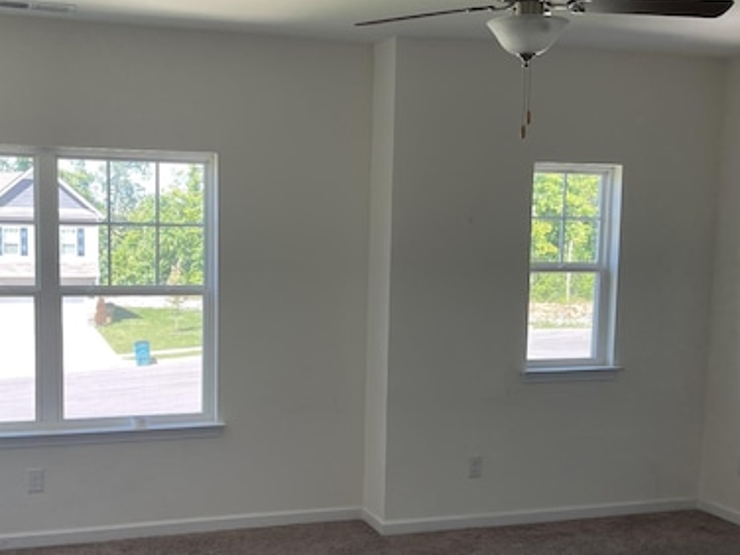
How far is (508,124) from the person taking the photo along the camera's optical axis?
4.71 meters

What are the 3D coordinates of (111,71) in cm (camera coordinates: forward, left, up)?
(415, 129, 102)

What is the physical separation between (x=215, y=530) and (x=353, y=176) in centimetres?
207

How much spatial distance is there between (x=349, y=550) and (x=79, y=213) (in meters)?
2.21

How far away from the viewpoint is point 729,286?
5.15 metres

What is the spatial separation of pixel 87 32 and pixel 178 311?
1.47 meters

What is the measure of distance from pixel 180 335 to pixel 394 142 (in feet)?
5.00

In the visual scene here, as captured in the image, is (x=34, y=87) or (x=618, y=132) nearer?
(x=34, y=87)

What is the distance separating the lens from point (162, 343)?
4.39 m

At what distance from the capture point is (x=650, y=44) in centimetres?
475

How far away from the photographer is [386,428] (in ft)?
14.8

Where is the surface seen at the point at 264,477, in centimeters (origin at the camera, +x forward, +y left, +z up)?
(452, 58, -110)

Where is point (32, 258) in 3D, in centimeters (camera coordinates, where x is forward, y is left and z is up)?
(410, 170, 10)

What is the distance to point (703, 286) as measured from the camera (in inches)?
206

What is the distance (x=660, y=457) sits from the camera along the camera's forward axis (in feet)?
17.0

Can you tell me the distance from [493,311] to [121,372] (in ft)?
6.72

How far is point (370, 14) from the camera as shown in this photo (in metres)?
4.03

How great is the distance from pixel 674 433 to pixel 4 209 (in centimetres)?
402

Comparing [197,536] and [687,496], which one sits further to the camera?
[687,496]

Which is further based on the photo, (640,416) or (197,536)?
(640,416)

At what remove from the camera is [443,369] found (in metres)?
4.61
